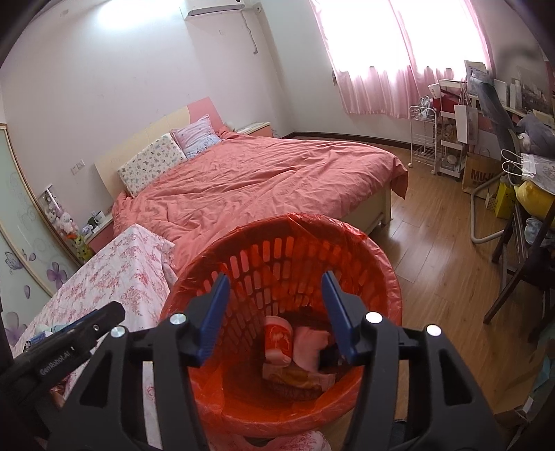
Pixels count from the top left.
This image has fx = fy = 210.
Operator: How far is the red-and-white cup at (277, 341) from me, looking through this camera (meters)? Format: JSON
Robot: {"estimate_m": 0.35}
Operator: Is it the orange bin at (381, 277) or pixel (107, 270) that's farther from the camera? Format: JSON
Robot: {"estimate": "pixel (107, 270)"}
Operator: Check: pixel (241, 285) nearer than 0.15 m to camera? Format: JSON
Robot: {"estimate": false}
